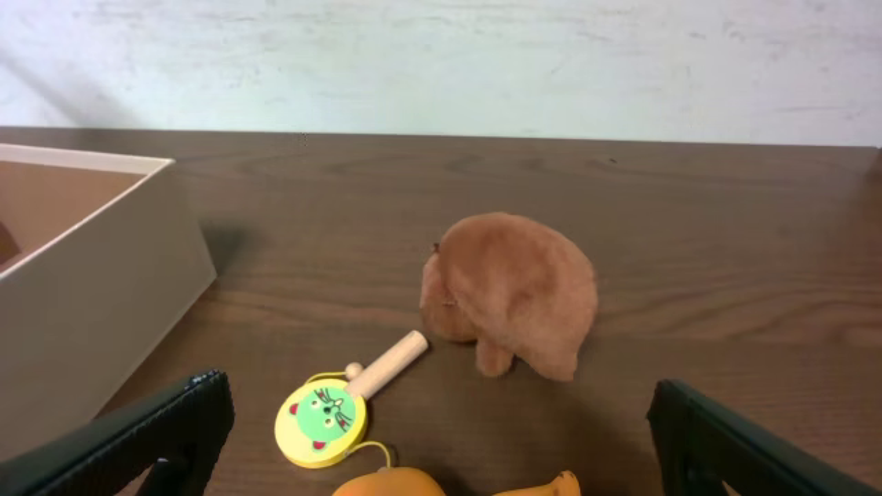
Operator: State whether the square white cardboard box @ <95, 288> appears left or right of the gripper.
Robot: Horizontally, the square white cardboard box @ <95, 288> is offset from the gripper to the left.
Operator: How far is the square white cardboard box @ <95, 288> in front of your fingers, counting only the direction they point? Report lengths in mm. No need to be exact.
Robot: The forward distance from the fingertips along the gripper's pointing direction to the square white cardboard box @ <95, 288> is 140 mm.
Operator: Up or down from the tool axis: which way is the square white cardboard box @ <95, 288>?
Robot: In the end effector's frame, pointing straight at the square white cardboard box @ <95, 288> requires the gripper to move down.
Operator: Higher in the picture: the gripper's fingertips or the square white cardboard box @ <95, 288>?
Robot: In the picture, the square white cardboard box @ <95, 288> appears higher than the gripper's fingertips.
